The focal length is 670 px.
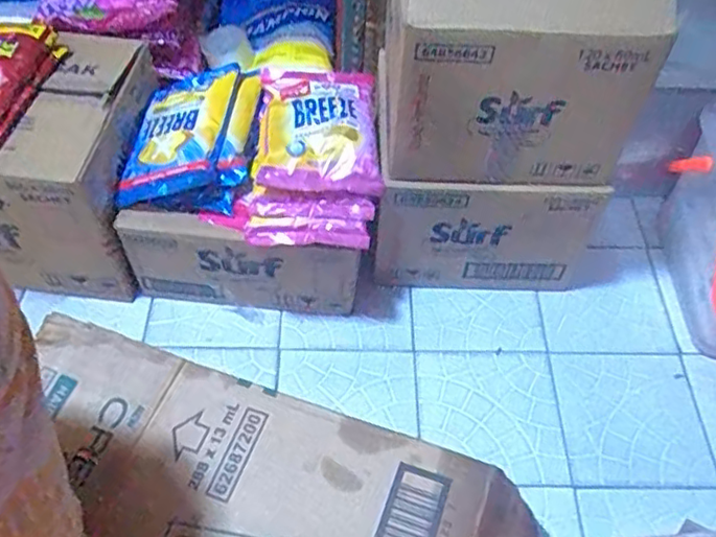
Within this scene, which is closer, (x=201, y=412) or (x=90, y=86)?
(x=201, y=412)

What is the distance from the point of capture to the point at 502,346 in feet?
3.298

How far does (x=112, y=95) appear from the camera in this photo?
35.84 inches

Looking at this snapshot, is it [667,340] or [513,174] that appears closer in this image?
[513,174]

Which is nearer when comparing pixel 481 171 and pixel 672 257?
pixel 481 171

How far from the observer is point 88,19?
1063mm

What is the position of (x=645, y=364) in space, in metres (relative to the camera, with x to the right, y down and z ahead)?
(0.429, 0.143, 0.995)

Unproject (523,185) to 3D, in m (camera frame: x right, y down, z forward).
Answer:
(0.218, -0.109, 0.878)

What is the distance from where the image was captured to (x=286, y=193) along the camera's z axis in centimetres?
85.7

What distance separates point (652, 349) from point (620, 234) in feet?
0.712

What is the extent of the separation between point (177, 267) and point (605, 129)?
0.606 meters

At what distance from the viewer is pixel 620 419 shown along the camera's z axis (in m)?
0.948

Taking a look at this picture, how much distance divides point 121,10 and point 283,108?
375mm

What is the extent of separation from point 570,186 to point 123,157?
1.984 ft

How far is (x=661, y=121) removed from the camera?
106.2 cm

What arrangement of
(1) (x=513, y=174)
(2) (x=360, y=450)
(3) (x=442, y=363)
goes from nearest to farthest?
(2) (x=360, y=450) → (1) (x=513, y=174) → (3) (x=442, y=363)

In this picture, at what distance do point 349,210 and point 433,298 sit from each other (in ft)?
0.886

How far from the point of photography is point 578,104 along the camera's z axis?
2.588 feet

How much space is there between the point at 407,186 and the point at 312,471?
53.1cm

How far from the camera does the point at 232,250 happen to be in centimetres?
91.7

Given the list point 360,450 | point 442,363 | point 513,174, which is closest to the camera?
point 360,450

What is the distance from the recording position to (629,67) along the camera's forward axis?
72.7 centimetres

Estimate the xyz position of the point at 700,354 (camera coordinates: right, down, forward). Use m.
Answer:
(0.519, 0.131, 1.009)
